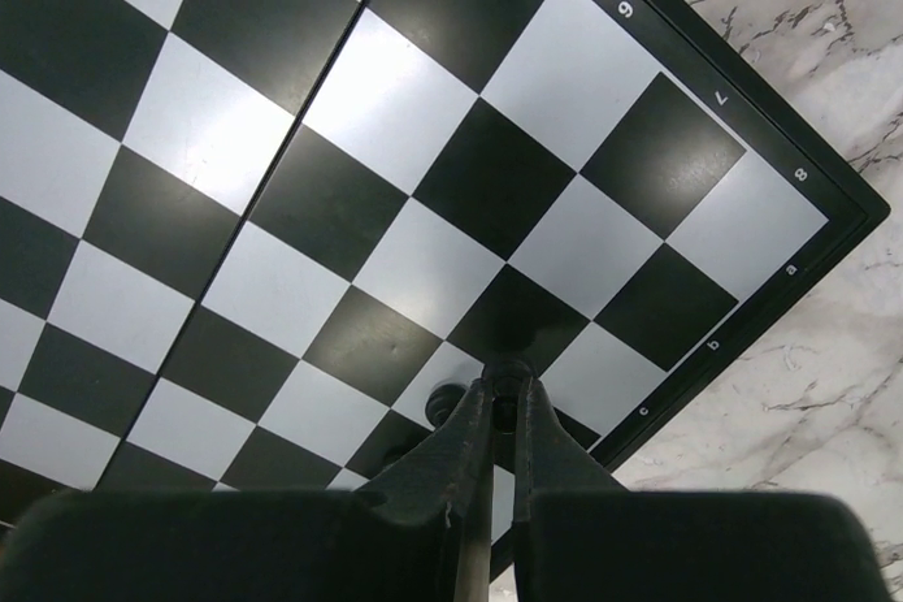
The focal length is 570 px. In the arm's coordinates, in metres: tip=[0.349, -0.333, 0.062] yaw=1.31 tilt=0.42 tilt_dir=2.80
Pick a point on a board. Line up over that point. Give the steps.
Board: at (403, 194)
Where the gripper would land: (508, 345)
Offset right in the image ≈ -0.027 m
Offset up in the image ≈ 0.047 m
Image right, in the arm's axes = (cos(yaw), sin(yaw)) = (cos(1.31), sin(1.31)) = (0.258, 0.966)
Image up, in the arm's axes = (-sin(yaw), cos(yaw)) = (-0.966, 0.258)
Move = offset right * image right + offset up * image up = -0.027 * (0.258, 0.966) + 0.047 * (-0.966, 0.258) = (-0.052, -0.014) m
Goal = tip + move = (0.349, -0.333) + (-0.052, -0.014) = (0.297, -0.347) m
Distance to move = sqrt((-0.052)^2 + (-0.014)^2) = 0.054 m
Lined up before the move (within 0.02 m)? 0.054 >= 0.02, so no
